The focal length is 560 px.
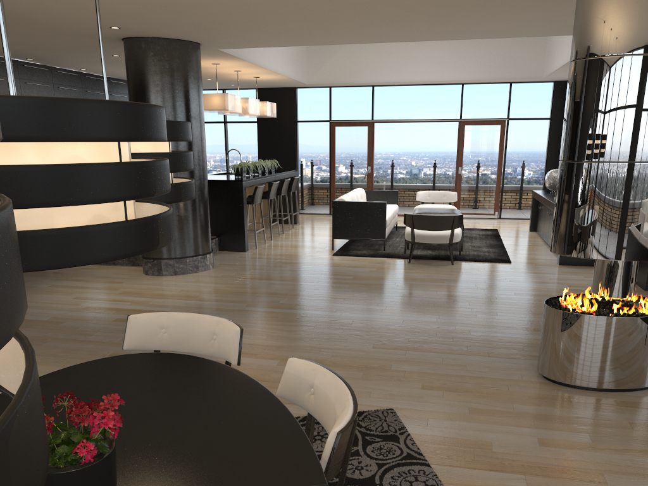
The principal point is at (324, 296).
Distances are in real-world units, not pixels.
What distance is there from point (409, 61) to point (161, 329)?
9810mm

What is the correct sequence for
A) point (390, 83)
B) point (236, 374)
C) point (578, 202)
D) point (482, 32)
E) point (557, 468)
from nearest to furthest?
1. point (236, 374)
2. point (557, 468)
3. point (578, 202)
4. point (482, 32)
5. point (390, 83)

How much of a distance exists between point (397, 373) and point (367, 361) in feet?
0.96

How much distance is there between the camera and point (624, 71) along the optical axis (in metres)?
3.19

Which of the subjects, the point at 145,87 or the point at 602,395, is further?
the point at 145,87

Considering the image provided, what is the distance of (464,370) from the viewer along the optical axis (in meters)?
4.07

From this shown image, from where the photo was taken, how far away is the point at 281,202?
393 inches

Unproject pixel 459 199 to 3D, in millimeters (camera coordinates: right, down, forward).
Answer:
(2883, -2081, 11919)

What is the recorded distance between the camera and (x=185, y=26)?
5.65 metres

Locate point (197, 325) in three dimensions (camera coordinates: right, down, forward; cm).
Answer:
(-61, 14, 268)

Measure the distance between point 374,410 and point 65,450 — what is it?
241cm

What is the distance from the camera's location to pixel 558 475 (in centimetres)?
279

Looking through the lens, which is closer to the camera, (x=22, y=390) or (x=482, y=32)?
(x=22, y=390)

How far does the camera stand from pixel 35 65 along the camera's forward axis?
8237 millimetres

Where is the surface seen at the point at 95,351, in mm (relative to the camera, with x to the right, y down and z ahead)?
(-1821, 439, 4459)

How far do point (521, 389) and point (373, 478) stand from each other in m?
1.51

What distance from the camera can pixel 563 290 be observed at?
12.5 ft

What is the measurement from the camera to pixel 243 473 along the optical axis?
4.83 feet

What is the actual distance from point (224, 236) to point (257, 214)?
90.8 inches

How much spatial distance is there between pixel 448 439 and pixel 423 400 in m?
0.49

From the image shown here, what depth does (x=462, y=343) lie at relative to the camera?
4611mm

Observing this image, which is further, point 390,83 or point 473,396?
point 390,83

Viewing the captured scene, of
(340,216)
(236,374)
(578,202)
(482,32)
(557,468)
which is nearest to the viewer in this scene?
(236,374)
